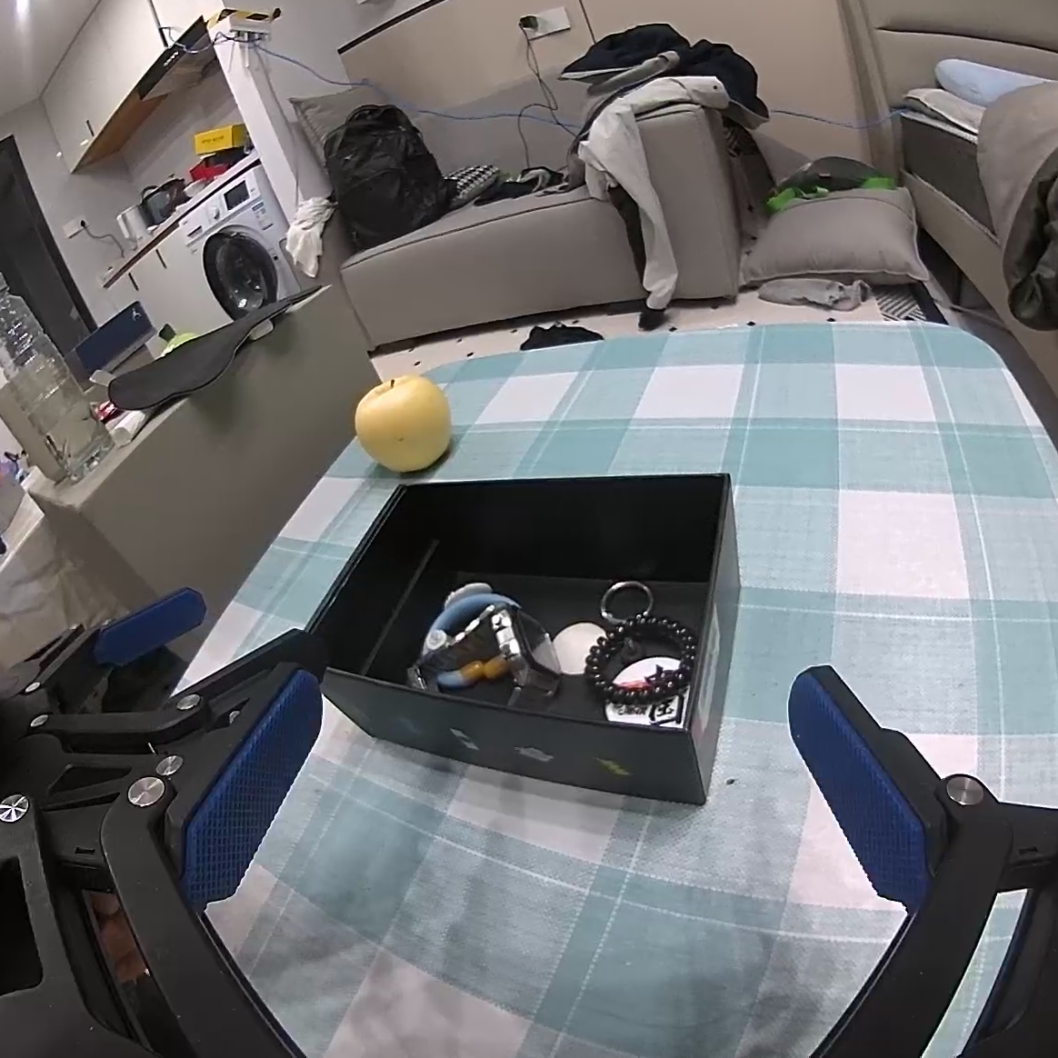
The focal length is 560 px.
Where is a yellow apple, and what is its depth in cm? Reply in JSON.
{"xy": [403, 420], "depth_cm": 39.9}
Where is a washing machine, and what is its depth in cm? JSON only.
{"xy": [225, 255], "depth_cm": 181.4}
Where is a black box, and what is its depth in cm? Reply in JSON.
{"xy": [549, 543], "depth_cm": 28.9}
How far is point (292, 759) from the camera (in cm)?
9.2
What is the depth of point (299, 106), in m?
1.44
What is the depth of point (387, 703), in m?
0.21
